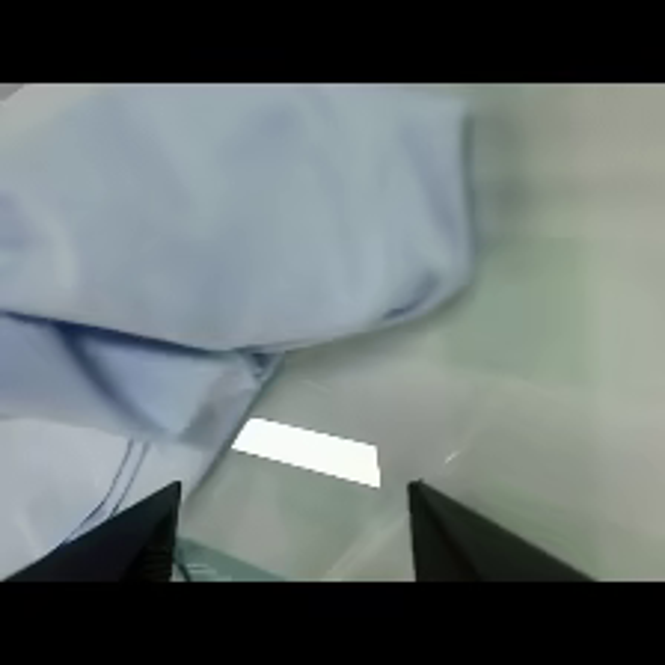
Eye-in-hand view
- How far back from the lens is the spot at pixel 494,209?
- 17.4 cm, roughly.
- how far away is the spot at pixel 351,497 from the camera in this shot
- About 24.8 cm from the camera.
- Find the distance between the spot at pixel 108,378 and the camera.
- Maybe 30.1 cm.
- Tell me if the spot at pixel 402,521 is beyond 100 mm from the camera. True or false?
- true
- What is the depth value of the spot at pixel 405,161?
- Maybe 18.3 cm.
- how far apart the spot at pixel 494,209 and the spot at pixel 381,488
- I get 10.7 cm.
